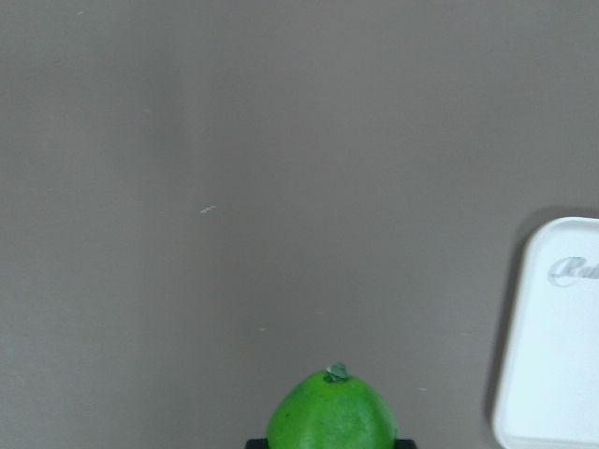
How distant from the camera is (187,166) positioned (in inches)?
14.61

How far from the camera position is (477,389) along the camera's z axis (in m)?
0.397

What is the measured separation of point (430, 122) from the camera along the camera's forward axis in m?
0.364

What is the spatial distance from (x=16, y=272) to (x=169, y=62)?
0.757ft

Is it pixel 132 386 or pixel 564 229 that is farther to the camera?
pixel 132 386

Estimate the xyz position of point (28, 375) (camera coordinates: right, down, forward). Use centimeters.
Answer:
(-25.1, 13.8, 40.1)

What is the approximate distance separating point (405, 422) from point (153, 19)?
0.415 m

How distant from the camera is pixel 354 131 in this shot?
0.366m

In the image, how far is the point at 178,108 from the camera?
1.195ft

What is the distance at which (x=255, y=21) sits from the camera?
353 millimetres

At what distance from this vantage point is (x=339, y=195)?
0.374 metres

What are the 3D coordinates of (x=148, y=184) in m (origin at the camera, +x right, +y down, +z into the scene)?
(-0.130, -0.036, 0.374)

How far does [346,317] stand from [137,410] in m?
0.214

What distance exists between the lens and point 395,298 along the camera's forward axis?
1.267 ft

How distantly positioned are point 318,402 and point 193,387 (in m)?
0.284

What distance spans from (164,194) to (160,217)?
0.068 feet

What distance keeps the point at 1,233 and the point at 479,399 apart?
0.455 m

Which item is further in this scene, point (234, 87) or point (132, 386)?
point (132, 386)

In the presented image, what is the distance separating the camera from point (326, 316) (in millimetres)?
389

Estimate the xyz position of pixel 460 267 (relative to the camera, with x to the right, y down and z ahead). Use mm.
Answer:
(141, 36, 381)
